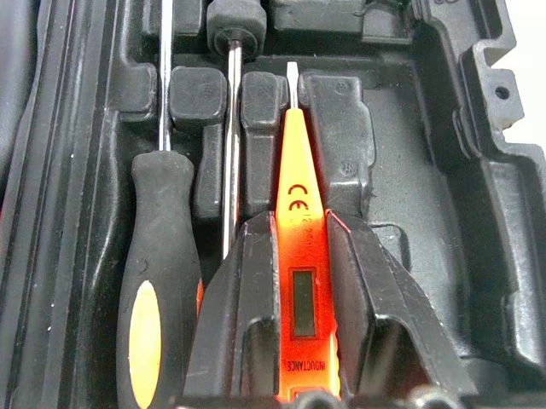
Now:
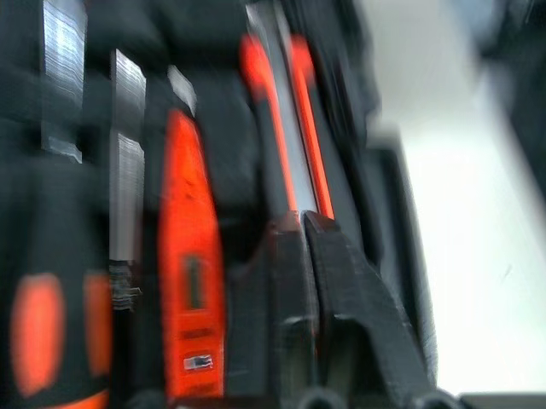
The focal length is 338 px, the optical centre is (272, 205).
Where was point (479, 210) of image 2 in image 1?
out of view
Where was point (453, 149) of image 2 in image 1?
out of view
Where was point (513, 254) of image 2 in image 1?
out of view
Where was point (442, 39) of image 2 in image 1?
out of view
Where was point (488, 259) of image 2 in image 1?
out of view
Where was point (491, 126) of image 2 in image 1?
out of view
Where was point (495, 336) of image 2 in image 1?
out of view
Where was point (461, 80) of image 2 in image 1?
out of view
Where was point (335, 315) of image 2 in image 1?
on the gripper
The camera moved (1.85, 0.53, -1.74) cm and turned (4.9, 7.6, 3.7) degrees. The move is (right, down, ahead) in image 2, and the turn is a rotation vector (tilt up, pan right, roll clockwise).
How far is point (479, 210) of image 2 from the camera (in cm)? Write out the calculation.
Match in image 1: out of view, so can't triangulate
Depth by eye ≈ 16.5 cm
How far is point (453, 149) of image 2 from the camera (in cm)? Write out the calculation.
Match in image 1: out of view, so can't triangulate
Depth by eye ≈ 17.5 cm
